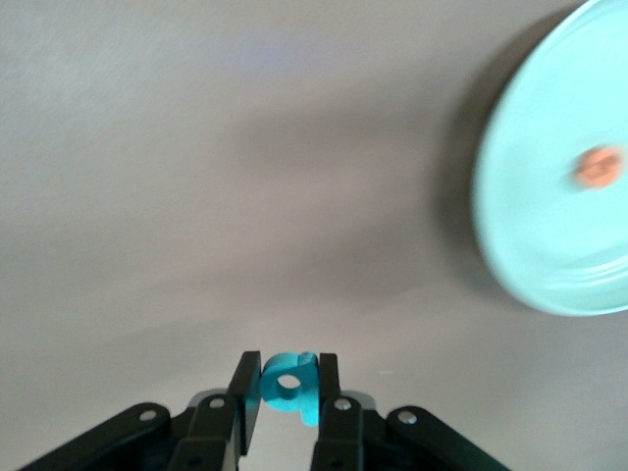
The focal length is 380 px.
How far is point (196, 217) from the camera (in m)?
0.22
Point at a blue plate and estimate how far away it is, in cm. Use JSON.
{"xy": [552, 235], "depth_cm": 24.7}
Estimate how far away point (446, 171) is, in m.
0.23
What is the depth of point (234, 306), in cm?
24.4
